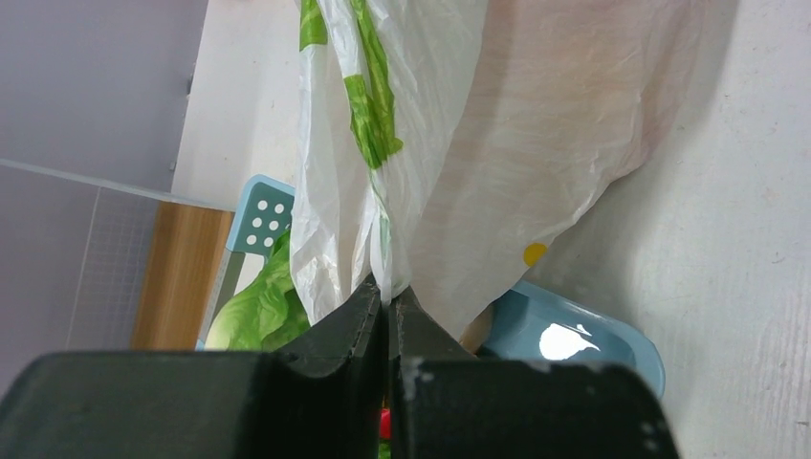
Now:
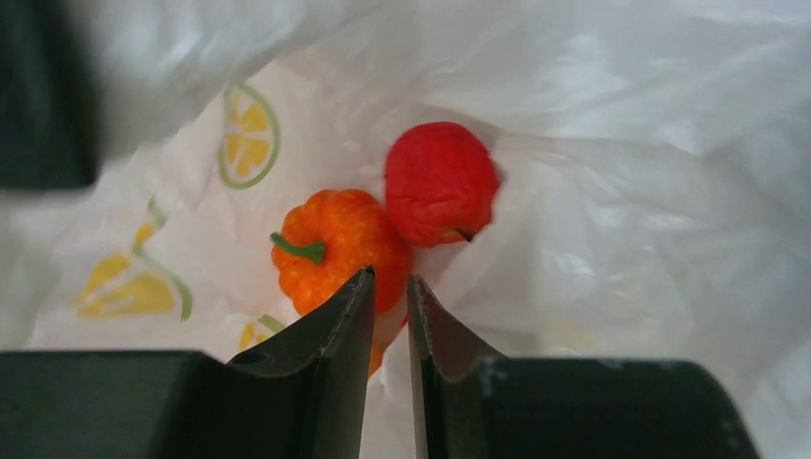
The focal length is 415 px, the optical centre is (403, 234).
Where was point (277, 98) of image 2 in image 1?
out of view
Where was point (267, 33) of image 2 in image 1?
out of view
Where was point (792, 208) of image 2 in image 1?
out of view
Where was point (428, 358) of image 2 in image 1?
on the gripper
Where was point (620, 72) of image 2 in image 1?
out of view
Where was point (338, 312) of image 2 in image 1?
on the gripper
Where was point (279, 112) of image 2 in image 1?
out of view
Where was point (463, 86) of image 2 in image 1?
out of view
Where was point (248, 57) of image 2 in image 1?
out of view
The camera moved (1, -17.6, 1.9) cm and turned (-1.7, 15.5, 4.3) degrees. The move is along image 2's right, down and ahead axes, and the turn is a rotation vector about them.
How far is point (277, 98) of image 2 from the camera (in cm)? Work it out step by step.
In image 1: out of view, so can't triangulate
Depth by eye ~ 31.5 cm
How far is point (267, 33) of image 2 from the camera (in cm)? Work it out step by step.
In image 1: out of view, so can't triangulate
Depth by eye ~ 32.5 cm
